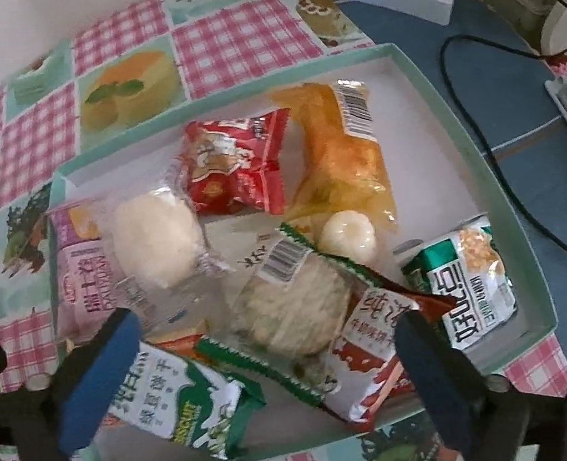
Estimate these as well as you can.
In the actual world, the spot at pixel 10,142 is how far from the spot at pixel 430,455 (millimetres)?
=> 488 millimetres
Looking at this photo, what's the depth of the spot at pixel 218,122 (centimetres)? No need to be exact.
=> 20 centimetres
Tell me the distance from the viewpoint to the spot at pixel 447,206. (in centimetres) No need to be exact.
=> 21 centimetres
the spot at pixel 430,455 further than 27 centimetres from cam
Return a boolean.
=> False
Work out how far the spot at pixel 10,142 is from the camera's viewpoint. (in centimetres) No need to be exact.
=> 30 centimetres
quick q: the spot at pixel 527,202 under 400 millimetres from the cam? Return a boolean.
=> True
